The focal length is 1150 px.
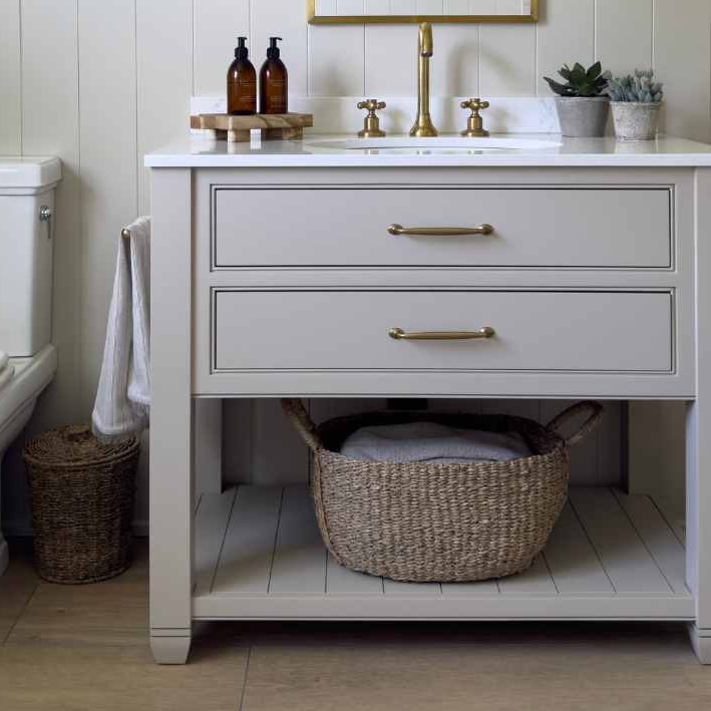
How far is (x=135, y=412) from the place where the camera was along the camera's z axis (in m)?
2.12

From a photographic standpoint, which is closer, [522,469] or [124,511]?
[522,469]

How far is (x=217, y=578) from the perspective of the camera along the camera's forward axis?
2054 millimetres

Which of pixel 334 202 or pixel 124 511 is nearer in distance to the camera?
pixel 334 202

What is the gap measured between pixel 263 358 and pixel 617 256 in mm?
601

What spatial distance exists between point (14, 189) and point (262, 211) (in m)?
0.69

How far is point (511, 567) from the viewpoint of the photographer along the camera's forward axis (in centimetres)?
204

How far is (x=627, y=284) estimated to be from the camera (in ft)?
6.17

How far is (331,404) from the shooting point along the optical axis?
8.34 ft

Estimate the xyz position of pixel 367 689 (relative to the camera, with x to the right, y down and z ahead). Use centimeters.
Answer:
(2, 54, 192)

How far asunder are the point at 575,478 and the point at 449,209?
0.92m

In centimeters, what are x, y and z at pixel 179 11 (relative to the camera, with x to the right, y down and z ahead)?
(-37, -72, 238)

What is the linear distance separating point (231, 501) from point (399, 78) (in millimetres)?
963

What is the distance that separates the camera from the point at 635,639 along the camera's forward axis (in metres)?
2.11

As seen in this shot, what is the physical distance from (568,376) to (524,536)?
306 mm

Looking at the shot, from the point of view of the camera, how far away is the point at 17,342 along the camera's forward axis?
7.72 feet

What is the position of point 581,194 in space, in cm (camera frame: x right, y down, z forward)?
(37, -26, 186)

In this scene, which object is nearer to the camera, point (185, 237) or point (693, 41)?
point (185, 237)

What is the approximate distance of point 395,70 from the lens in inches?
95.4

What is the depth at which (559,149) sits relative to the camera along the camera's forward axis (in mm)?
2052

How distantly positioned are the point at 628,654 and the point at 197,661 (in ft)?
2.45
